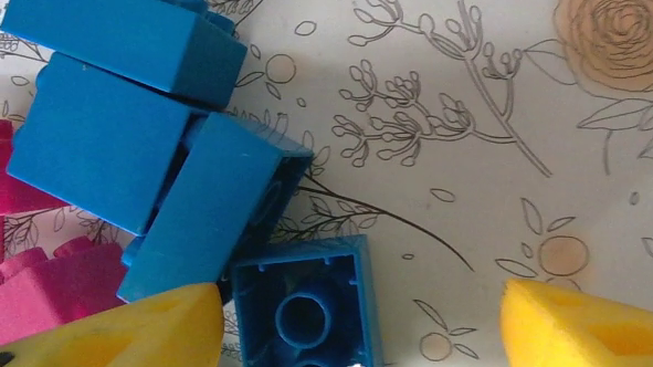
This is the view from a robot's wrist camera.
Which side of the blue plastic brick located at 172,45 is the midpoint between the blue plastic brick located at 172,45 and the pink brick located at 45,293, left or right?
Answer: left
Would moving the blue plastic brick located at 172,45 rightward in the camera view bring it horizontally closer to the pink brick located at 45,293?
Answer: no
